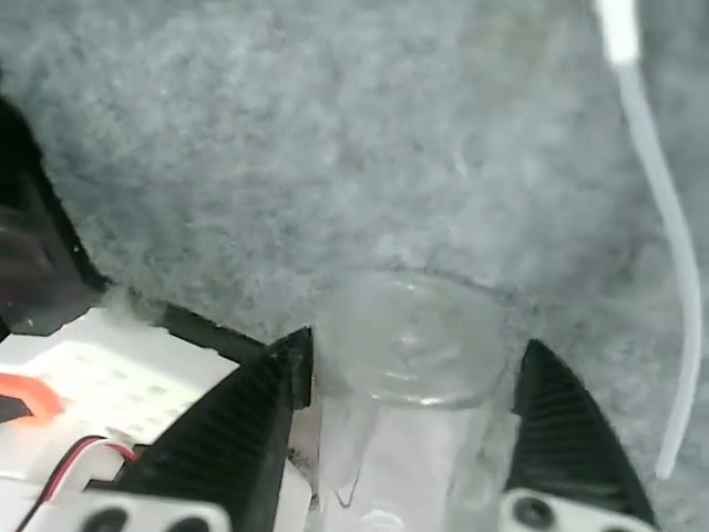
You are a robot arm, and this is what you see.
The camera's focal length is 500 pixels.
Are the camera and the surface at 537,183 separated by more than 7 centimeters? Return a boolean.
True
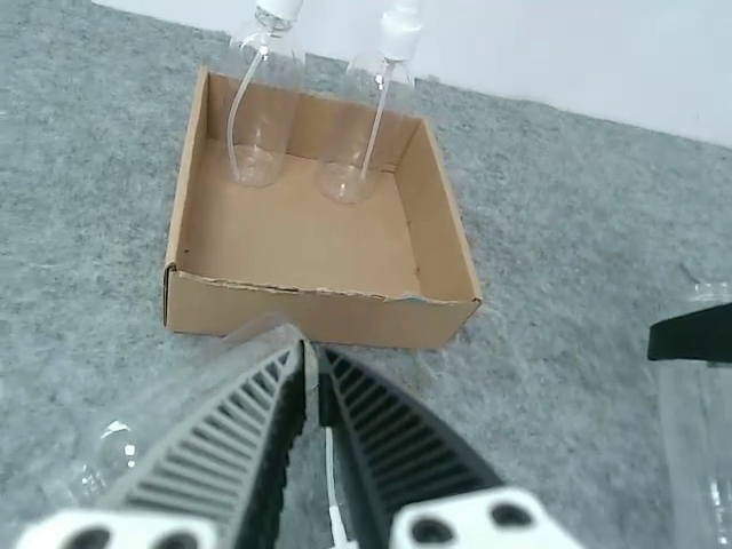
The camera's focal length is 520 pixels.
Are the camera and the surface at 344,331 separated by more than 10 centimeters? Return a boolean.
True
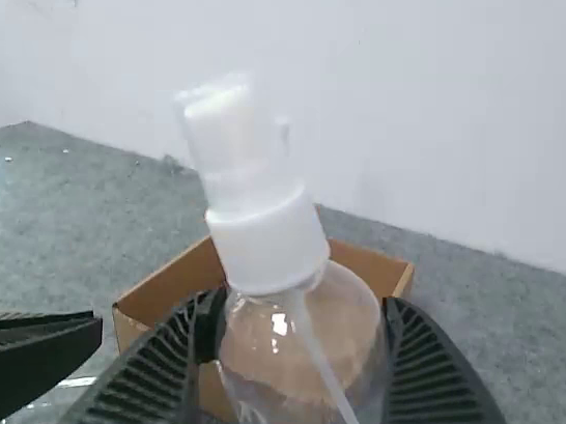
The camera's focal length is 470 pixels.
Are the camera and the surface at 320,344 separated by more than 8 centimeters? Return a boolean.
True
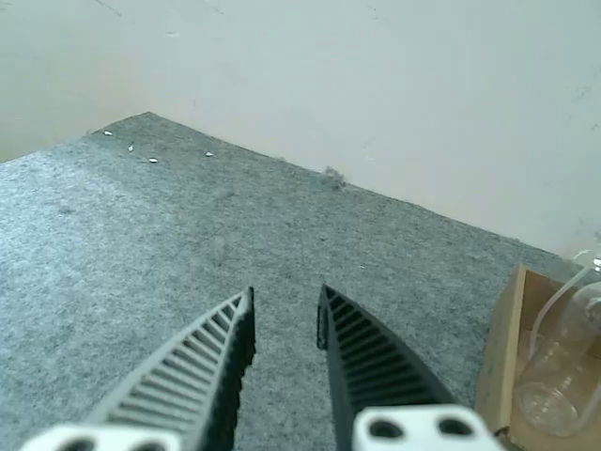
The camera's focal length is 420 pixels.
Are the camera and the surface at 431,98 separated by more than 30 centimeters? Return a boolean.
True
